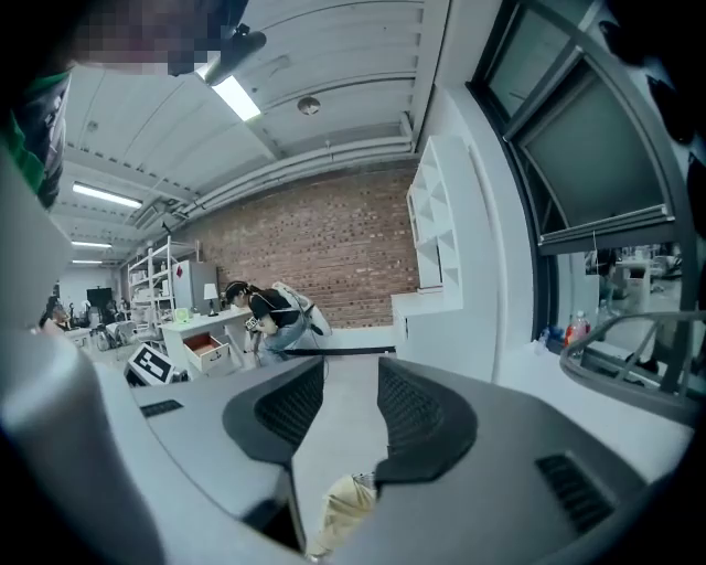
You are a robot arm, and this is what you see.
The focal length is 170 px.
Any idea how far pixel (364, 236) is from pixel (453, 258)? Give it in meters. No need to be exact.
Answer:
1.2 m
Any idea how far pixel (364, 190) is from pixel (477, 213)? Give it in meters. No need to be exact.
Answer:
1.6 m
Any idea how far pixel (391, 176) is from pixel (428, 351)? Give it in meters. No need to be exact.
Answer:
2.1 m
Check whether pixel (477, 213) lies at a greater depth than pixel (225, 144). Reply YES or NO.
Answer:
NO
